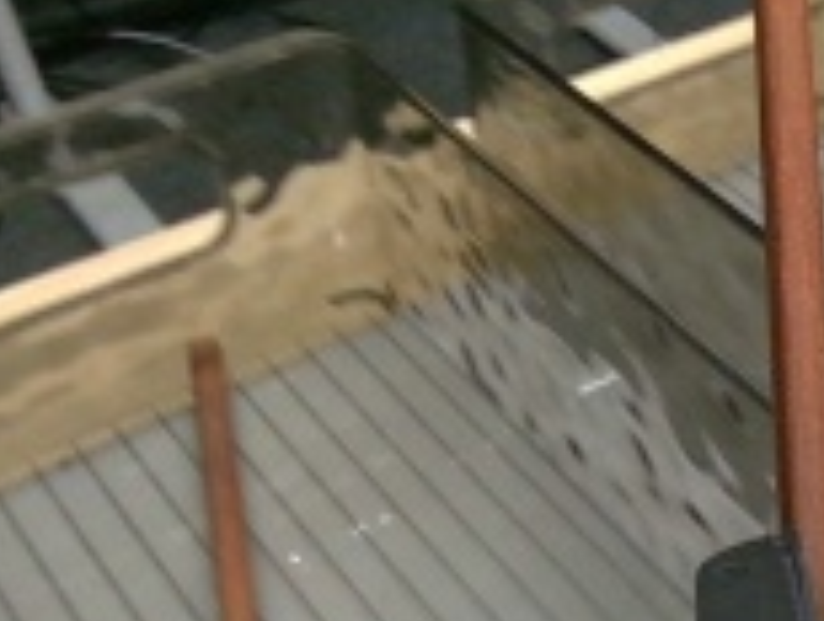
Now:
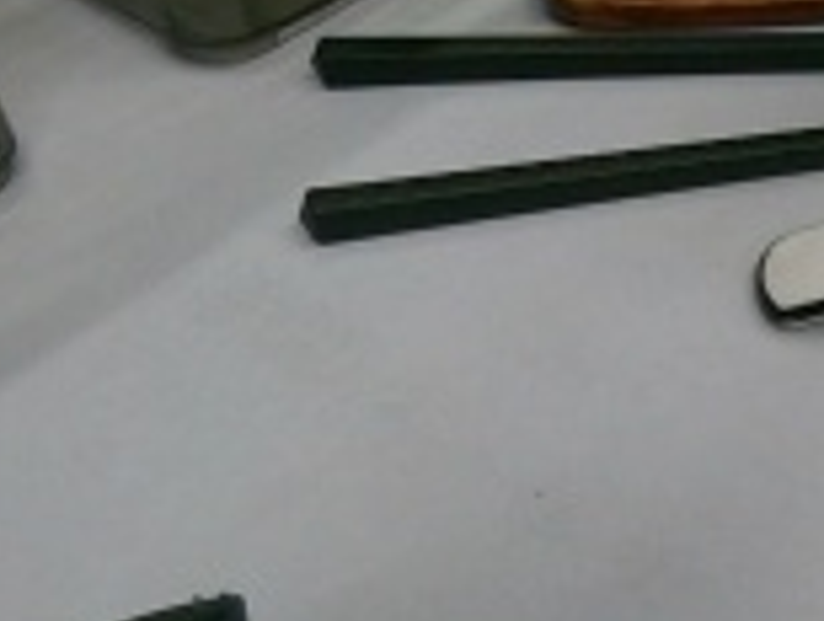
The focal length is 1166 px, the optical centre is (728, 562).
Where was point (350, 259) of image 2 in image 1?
out of view
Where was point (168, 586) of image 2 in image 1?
out of view
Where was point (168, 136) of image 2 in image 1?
out of view
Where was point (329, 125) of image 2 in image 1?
out of view
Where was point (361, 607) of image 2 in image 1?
out of view
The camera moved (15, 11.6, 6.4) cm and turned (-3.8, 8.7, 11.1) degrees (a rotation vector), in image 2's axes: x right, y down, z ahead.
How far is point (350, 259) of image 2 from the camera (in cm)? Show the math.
Same point in image 1: out of view, so can't triangulate
Estimated depth ~ 17.2 cm
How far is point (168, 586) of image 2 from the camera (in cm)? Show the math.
Same point in image 1: out of view, so can't triangulate
Estimated depth ~ 13.8 cm
